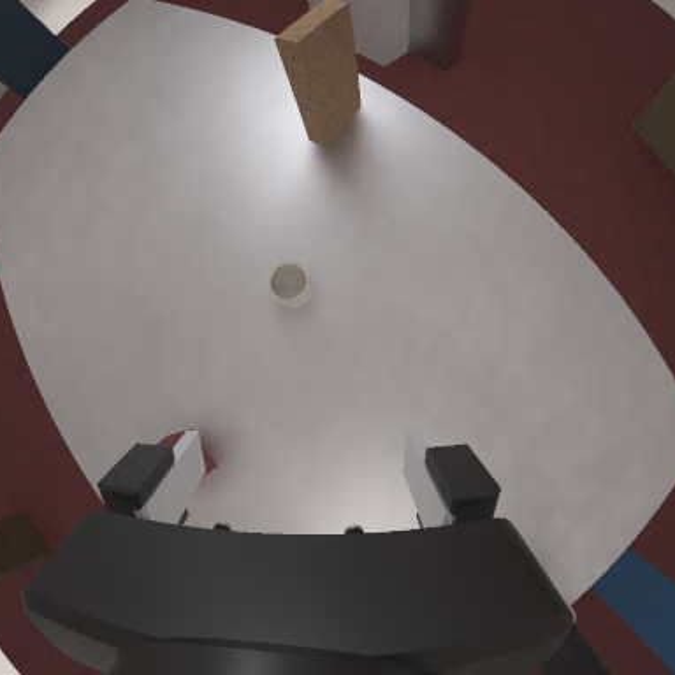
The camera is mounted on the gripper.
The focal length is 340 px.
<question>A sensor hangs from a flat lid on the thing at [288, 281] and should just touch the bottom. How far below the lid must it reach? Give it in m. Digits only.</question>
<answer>0.02</answer>
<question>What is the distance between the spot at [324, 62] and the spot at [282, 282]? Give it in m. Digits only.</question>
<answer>0.25</answer>
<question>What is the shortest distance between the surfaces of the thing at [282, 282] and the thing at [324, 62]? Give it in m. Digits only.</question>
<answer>0.17</answer>
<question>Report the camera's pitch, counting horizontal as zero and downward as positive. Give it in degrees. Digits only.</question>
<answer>81</answer>
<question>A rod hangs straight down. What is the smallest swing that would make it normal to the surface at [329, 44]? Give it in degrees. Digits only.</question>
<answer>90</answer>
